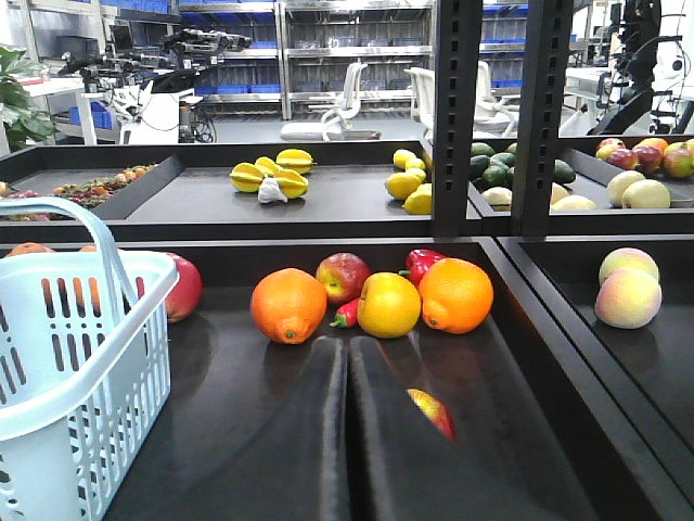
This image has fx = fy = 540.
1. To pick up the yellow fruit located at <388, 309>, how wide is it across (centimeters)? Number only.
7.6
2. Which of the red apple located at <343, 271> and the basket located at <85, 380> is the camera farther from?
red apple
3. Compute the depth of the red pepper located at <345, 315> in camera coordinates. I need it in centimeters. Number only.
70.8
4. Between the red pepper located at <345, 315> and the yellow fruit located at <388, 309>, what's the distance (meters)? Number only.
0.077
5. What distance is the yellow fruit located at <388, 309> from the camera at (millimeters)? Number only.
654
